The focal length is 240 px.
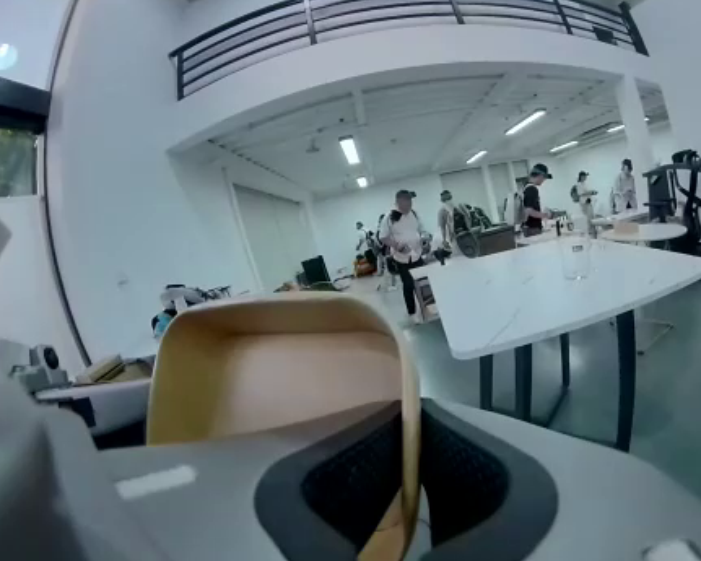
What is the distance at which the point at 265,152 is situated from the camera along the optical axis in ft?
12.304

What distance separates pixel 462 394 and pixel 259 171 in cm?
466.5

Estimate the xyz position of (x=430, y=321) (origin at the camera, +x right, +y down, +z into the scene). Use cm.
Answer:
(84.9, 44.6, 254.1)

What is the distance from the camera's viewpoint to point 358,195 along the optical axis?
5.452 m

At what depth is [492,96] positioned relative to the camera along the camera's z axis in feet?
8.639

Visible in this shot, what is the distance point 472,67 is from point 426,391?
9.697 ft

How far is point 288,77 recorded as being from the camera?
1950mm

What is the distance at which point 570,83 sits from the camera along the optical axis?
211.1 cm

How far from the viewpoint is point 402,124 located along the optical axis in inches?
144.57

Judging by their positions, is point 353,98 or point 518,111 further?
point 518,111

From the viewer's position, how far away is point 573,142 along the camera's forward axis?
3.338 m

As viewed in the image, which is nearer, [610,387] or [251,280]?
[610,387]

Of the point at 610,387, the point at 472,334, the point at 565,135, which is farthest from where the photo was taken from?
the point at 565,135

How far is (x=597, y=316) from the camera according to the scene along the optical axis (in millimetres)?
275

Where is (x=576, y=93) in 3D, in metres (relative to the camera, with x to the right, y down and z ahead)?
(3.415, -3.189, 2.328)

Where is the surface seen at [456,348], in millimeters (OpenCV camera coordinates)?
(169, 114, 368)

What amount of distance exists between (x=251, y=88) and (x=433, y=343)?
291.4cm

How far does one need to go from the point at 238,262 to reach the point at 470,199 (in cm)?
456.2

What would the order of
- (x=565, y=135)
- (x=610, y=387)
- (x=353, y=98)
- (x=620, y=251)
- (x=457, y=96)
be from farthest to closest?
(x=565, y=135)
(x=457, y=96)
(x=353, y=98)
(x=610, y=387)
(x=620, y=251)

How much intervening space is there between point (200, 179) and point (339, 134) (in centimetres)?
211.4

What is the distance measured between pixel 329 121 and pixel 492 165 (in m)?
3.487

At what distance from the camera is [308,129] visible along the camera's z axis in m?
3.320

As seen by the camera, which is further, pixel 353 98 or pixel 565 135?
pixel 565 135
